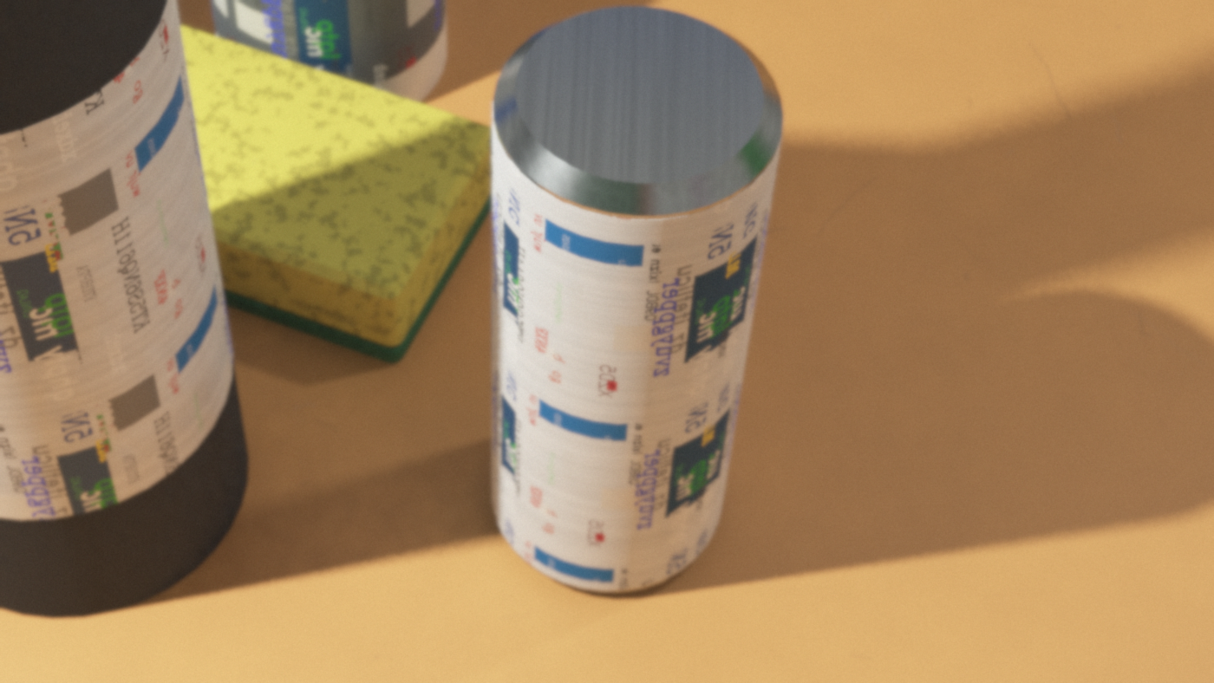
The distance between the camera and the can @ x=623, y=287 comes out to 37.2 centimetres.
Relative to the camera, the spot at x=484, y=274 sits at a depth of 51.6 centimetres.
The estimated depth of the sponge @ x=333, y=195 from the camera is 49.3 centimetres.
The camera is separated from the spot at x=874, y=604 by 46.2 centimetres.
